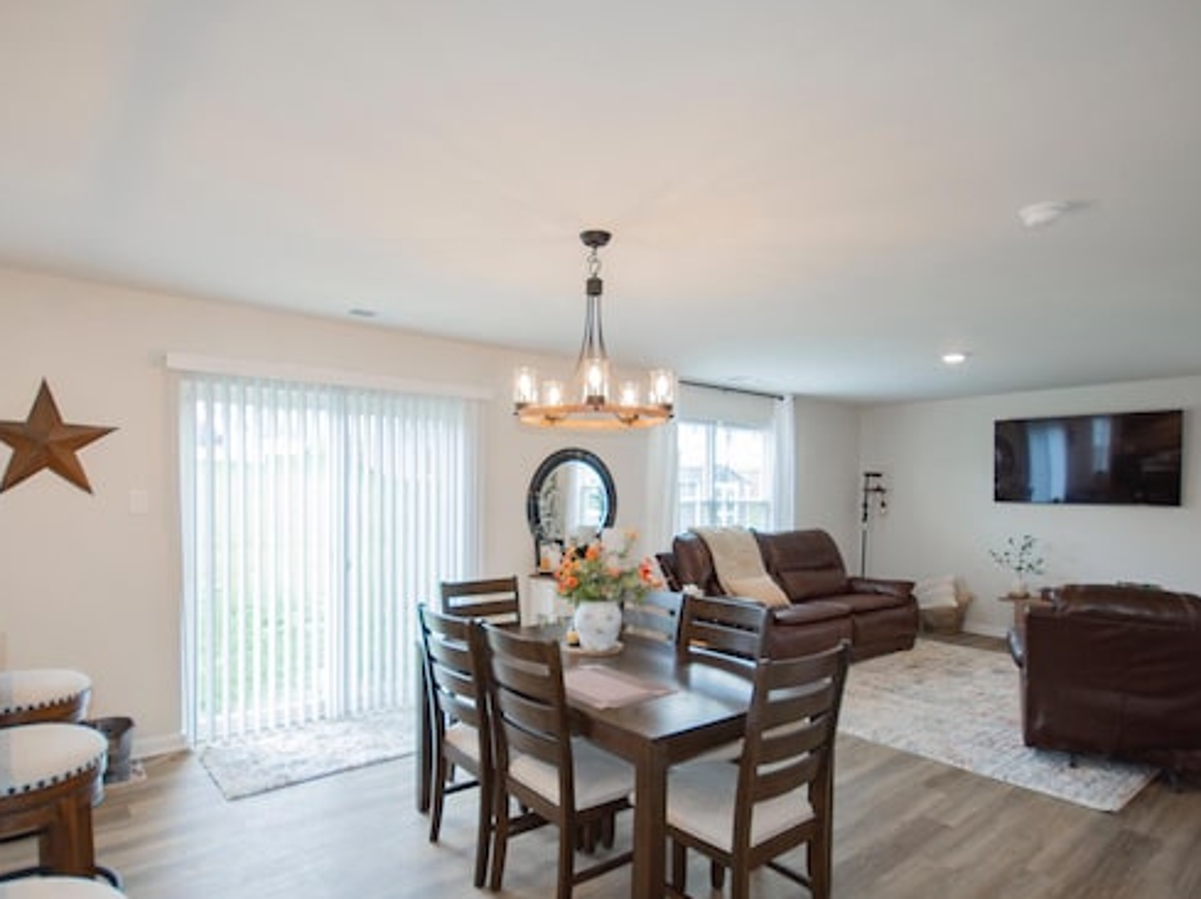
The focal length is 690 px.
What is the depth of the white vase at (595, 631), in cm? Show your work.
Edge pixels: (598, 601), (598, 654)
Actual size ≈ 22.0 cm
Apparent size = 654 - 601 = 53 px
Distance = focal length × actual size / apparent size = 690 × 22.0 / 53 = 286.4 cm
